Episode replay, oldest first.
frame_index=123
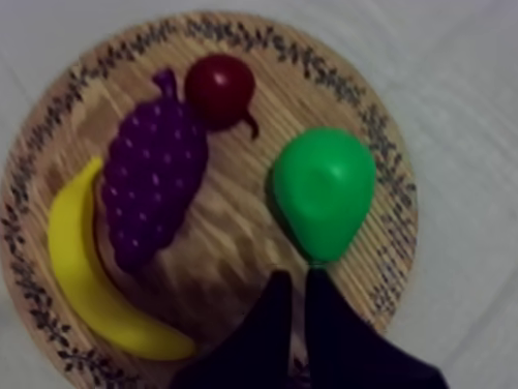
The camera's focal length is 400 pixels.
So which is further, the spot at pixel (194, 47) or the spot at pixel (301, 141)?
spot at pixel (194, 47)
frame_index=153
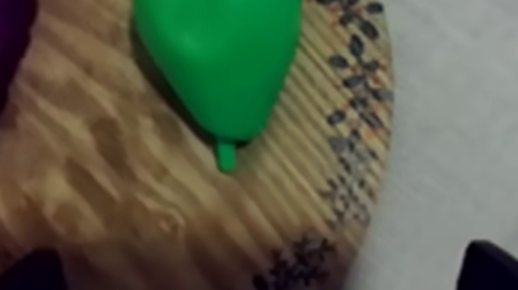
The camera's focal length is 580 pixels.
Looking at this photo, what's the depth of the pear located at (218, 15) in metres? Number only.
0.197
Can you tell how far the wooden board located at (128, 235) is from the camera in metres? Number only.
0.243
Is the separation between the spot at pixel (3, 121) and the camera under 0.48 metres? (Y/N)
Y
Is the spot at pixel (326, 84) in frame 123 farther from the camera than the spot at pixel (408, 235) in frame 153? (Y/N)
Y
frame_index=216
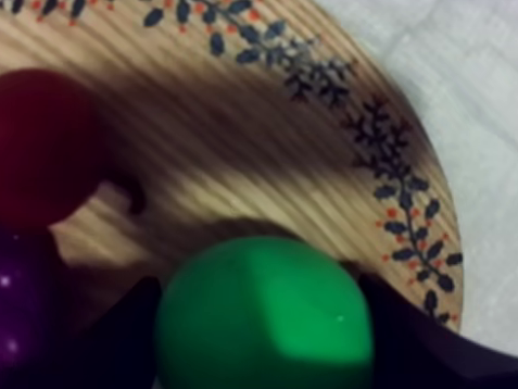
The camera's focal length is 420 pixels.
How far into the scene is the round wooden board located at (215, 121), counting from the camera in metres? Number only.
0.141
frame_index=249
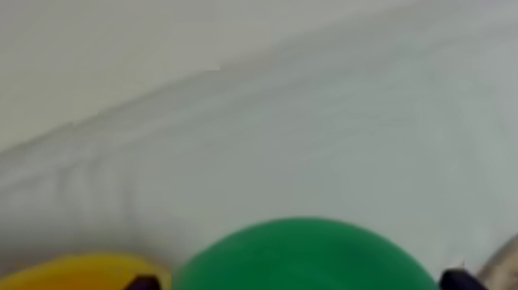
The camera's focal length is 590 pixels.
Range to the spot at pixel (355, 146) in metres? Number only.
0.459
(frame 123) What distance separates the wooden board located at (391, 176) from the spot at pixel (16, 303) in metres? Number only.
0.310
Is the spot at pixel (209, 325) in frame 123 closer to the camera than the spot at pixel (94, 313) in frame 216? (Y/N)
N
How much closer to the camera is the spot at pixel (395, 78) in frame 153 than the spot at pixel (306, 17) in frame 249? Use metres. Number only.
0.204
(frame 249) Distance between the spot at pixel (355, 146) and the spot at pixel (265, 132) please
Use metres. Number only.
0.072
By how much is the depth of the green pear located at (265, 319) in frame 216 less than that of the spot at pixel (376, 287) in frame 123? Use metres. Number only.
0.174
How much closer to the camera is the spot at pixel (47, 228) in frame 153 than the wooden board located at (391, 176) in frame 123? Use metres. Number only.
0.041
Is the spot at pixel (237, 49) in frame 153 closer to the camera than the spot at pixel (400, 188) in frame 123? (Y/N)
Y
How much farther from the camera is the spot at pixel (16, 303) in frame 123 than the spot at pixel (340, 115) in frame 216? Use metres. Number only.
0.130
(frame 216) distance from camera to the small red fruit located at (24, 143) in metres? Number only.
0.105
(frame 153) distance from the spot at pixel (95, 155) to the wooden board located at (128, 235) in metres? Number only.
0.038
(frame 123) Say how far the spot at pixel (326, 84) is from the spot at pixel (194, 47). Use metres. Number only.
0.113
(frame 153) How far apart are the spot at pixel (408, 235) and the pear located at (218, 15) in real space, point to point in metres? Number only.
0.129
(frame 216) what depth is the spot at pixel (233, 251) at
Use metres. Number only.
0.110
